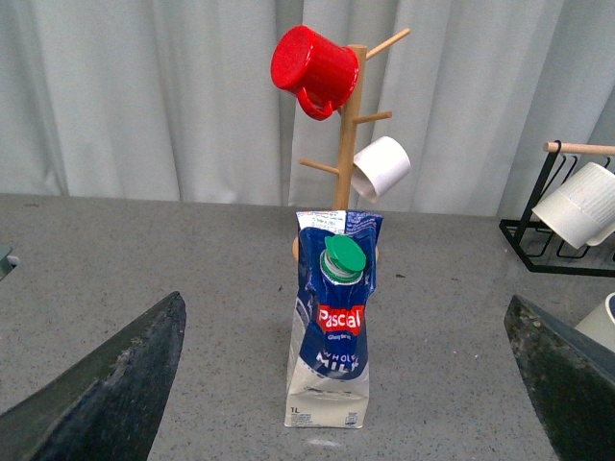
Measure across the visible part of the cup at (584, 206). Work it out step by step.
Physical span: about 9.5 cm
Endpoints: (565, 182), (608, 235)
Apparent span = sqrt((608 - 565)^2 + (235 - 182)^2) = 68 px
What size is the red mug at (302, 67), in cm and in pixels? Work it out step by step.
Physical span: about 9.3 cm
Endpoints: (273, 53), (351, 92)
Apparent span = sqrt((351 - 273)^2 + (92 - 53)^2) = 87 px
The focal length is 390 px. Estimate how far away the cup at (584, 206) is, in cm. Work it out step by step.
Depth = focal length * physical span / apparent span = 390 * 9.5 / 68 = 54.5 cm
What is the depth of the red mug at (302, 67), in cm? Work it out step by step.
Depth = focal length * physical span / apparent span = 390 * 9.3 / 87 = 41.7 cm
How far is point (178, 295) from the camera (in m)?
0.097
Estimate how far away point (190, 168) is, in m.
0.677
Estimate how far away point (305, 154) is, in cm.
62.9
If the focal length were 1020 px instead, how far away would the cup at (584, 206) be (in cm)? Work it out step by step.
Depth = focal length * physical span / apparent span = 1020 * 9.5 / 68 = 142.5 cm
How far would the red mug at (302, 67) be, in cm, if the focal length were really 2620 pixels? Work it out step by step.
Depth = focal length * physical span / apparent span = 2620 * 9.3 / 87 = 280.1 cm
